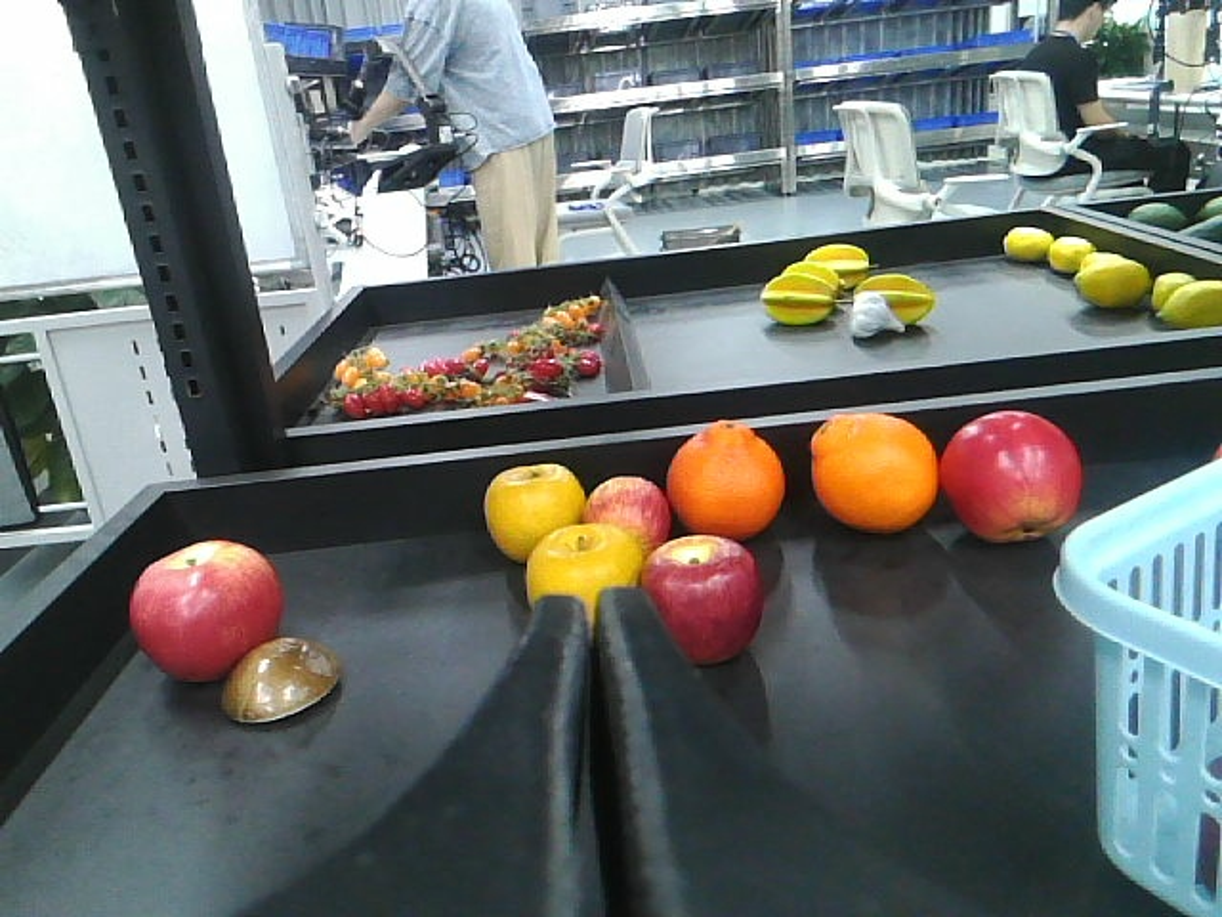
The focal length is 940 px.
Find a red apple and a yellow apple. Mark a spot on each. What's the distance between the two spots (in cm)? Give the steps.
Red apple: at (705, 595), depth ≈ 58.6 cm
Yellow apple: at (583, 558), depth ≈ 62.9 cm
Gap across the image ≈ 7.8 cm
Depth gap = 62.9 - 58.6 = 4.3 cm
Straight-line distance = sqrt(gap across the image^2 + depth gap^2) = sqrt(7.8^2 + 4.3^2) = 8.9 cm
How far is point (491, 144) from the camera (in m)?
3.204
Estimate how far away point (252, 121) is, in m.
1.375
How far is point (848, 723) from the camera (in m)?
0.545
